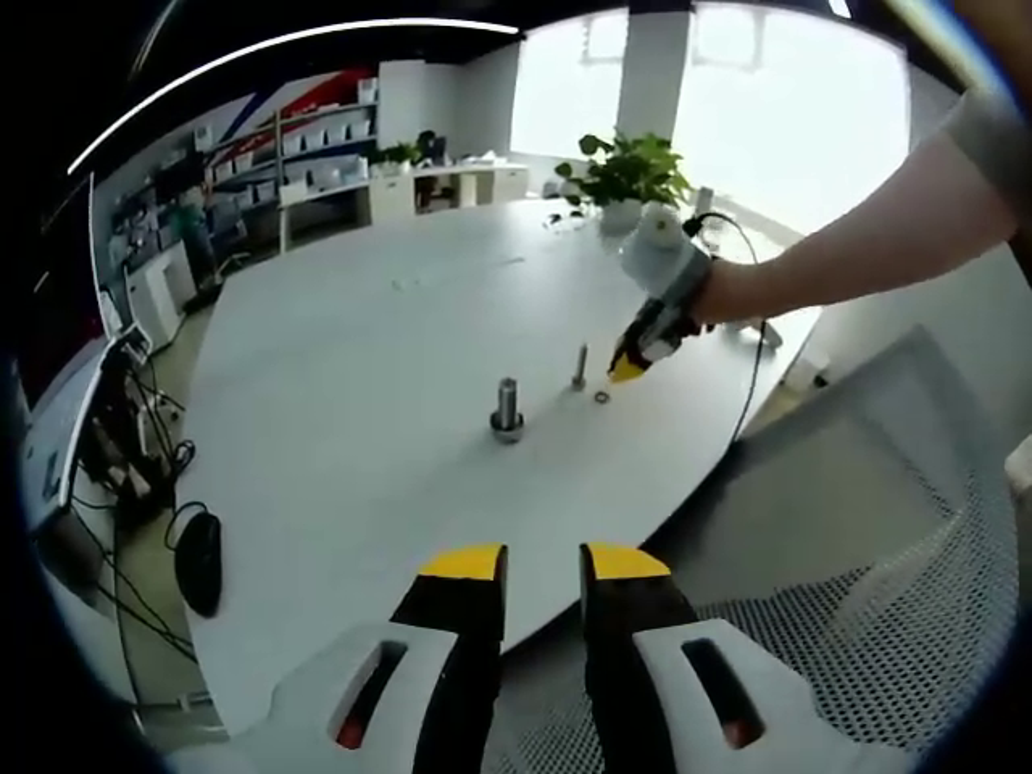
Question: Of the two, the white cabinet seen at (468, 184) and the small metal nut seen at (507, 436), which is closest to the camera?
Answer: small metal nut

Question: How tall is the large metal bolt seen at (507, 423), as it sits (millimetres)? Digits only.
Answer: 65

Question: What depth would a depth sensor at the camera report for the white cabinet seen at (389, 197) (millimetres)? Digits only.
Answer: 2435

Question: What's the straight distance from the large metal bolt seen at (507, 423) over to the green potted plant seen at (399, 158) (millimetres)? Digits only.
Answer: 3529

